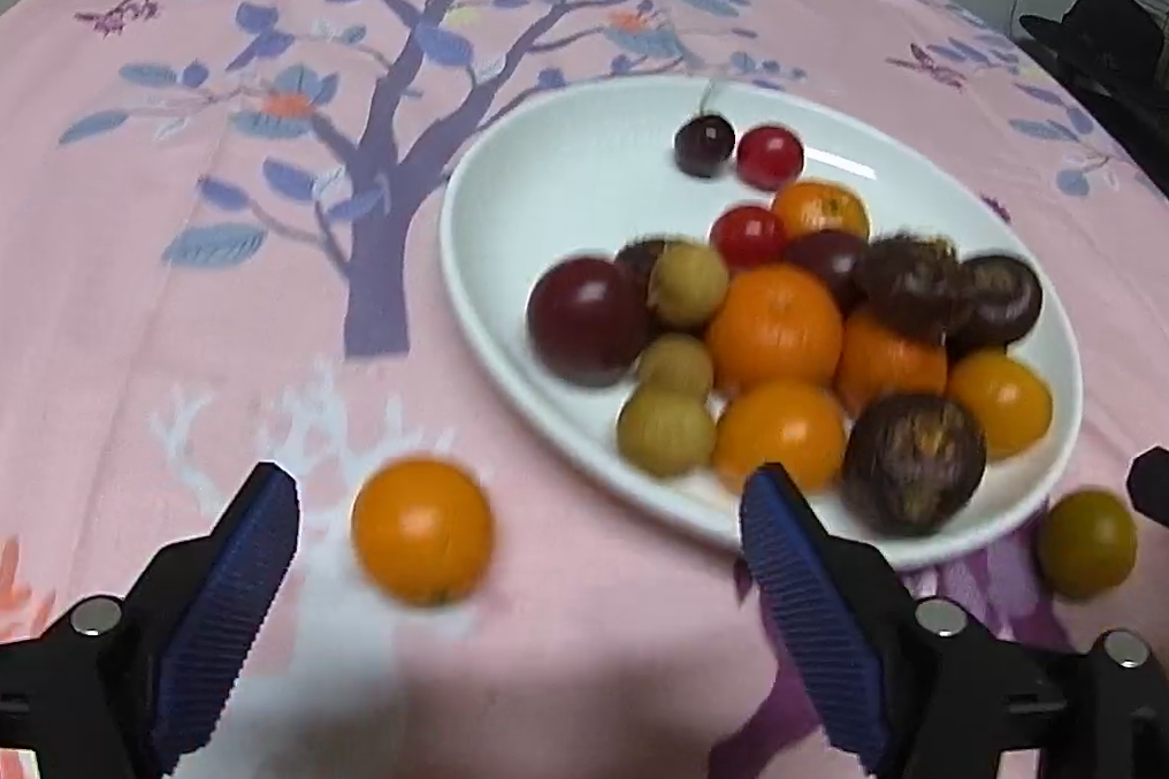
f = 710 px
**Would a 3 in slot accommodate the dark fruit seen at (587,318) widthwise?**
yes

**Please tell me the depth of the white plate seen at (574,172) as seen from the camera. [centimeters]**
30 cm

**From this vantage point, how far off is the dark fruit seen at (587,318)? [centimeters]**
21 cm

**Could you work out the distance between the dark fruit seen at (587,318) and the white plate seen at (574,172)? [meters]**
0.11 m

